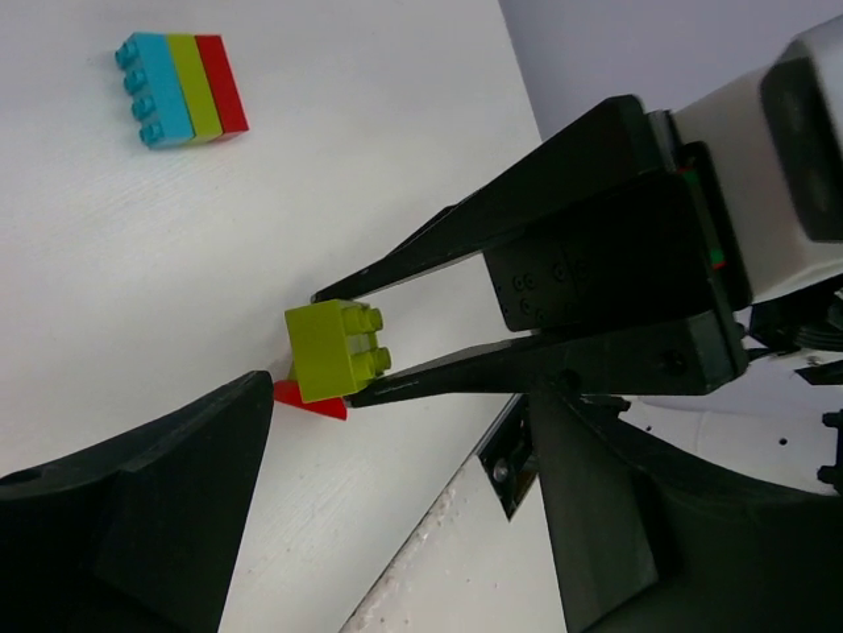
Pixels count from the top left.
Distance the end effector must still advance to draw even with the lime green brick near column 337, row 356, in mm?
16 millimeters

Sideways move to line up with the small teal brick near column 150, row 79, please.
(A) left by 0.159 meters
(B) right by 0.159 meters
(A) left by 0.159 meters

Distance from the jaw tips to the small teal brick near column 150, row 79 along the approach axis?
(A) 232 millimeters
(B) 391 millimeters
(A) 232 millimeters

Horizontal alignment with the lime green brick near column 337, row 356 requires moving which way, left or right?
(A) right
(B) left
(B) left

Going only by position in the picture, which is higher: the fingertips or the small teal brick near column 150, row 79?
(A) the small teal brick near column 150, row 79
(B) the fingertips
(A) the small teal brick near column 150, row 79

